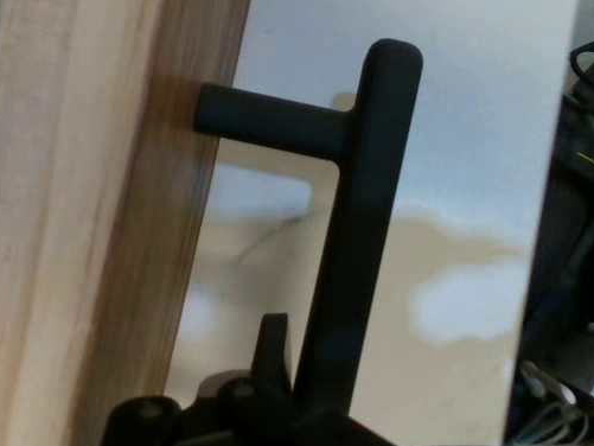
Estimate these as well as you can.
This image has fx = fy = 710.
(1) Compute the depth of the spot at (234, 344) in camera coordinates. Tell me briefly.
Solution: It's 25.4 centimetres away.
(2) What is the depth value of the drawer handle at (350, 243)? Tell me briefly. Answer "None" if you can't see it.
Solution: Depth: 18.1 centimetres.
